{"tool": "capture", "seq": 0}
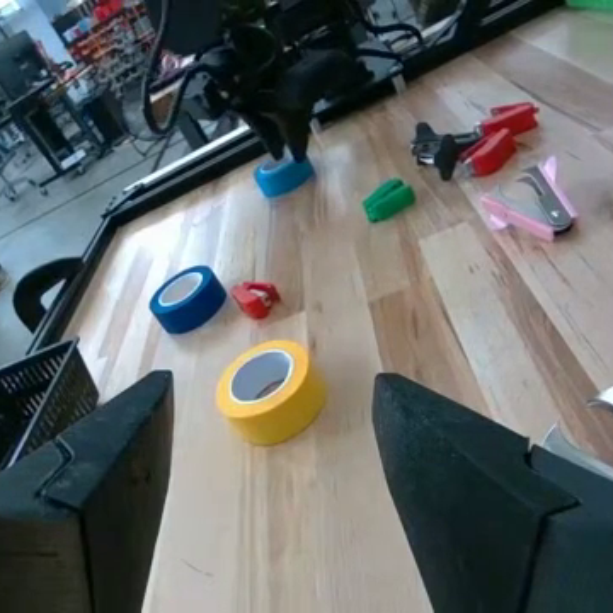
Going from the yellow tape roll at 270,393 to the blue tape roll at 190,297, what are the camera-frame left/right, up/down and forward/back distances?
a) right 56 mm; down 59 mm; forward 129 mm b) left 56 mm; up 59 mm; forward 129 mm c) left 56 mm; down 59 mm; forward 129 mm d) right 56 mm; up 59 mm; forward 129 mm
b

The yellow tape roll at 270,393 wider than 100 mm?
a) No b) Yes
a

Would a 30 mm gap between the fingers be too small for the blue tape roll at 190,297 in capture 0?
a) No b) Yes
b

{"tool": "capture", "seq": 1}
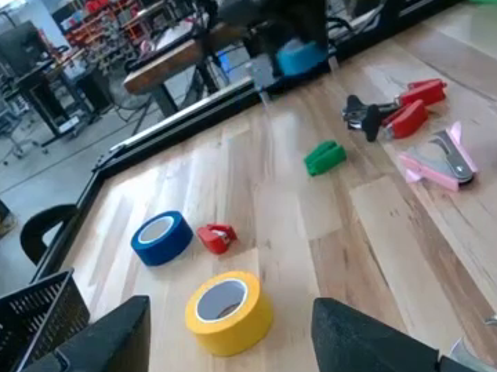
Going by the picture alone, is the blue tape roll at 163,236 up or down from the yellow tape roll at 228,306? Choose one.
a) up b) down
a

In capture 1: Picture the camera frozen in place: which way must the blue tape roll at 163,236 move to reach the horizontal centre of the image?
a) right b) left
a

